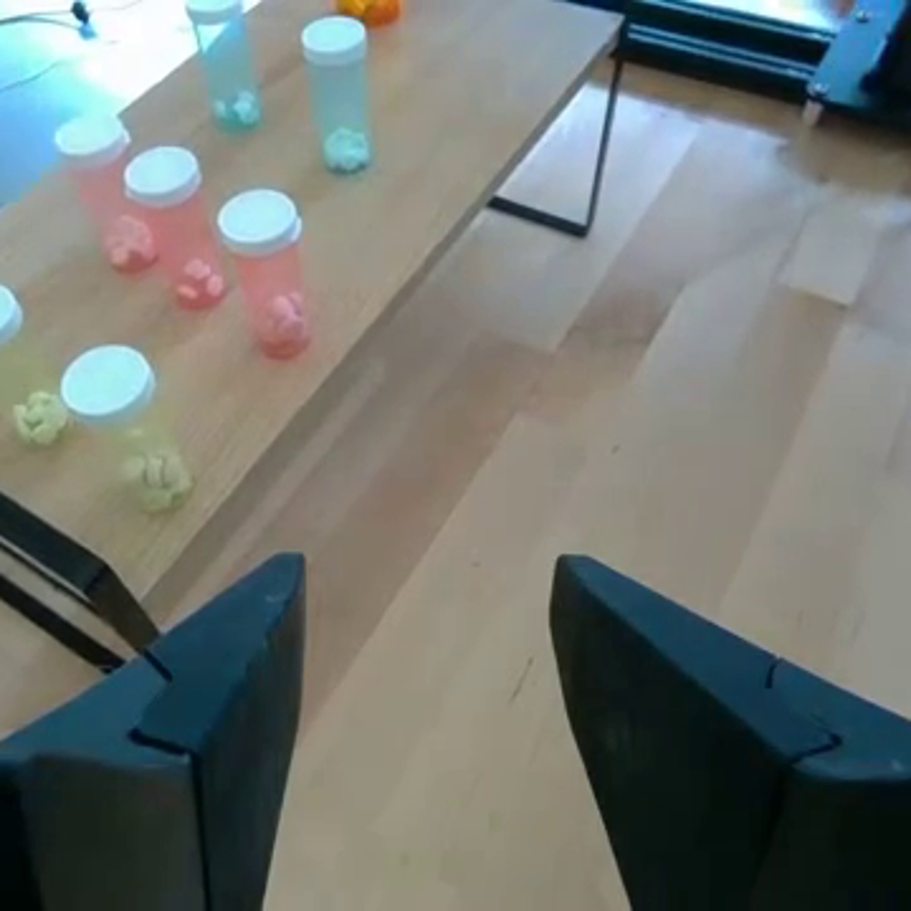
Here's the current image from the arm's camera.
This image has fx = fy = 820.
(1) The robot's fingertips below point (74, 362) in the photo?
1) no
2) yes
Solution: 2) yes
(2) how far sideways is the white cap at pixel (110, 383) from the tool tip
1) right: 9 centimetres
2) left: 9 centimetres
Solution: 2) left: 9 centimetres
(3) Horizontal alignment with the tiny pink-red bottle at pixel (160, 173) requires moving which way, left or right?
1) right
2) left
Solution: 2) left
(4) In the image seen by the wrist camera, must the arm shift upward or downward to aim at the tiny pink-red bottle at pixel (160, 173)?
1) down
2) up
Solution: 2) up
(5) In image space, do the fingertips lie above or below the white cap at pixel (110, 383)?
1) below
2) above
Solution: 1) below
